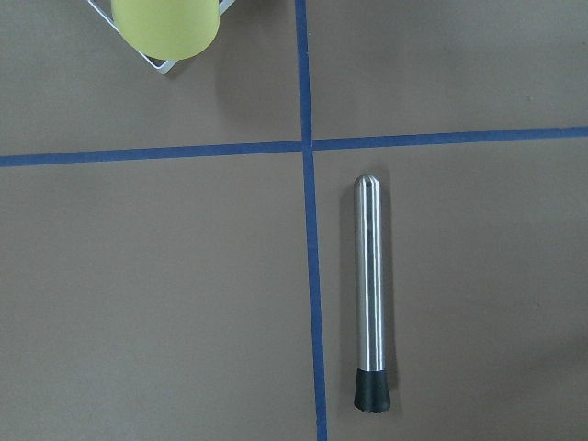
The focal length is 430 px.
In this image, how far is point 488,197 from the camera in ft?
1.289

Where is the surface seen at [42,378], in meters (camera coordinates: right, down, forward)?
(-0.235, 0.145, 0.397)

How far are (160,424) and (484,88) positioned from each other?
1.416 ft

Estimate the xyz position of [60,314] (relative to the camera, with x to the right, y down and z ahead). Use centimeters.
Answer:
(-21.7, 8.5, 39.5)

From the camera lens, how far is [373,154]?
1.286 ft

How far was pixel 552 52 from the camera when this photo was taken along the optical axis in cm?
39.0

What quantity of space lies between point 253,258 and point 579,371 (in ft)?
1.058

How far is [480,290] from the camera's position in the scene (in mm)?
395

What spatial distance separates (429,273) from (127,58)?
13.38 inches

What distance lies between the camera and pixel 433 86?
390 mm

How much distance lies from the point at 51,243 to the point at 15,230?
1.42 inches

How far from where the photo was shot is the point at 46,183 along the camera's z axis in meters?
0.392

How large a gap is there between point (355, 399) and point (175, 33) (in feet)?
1.085

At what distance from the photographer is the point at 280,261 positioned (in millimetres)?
394

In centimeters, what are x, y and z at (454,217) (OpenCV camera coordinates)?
(14.7, -0.5, 39.4)

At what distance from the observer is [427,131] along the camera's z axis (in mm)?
391

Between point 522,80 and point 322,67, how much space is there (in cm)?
18.3

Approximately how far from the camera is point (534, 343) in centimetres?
39.6
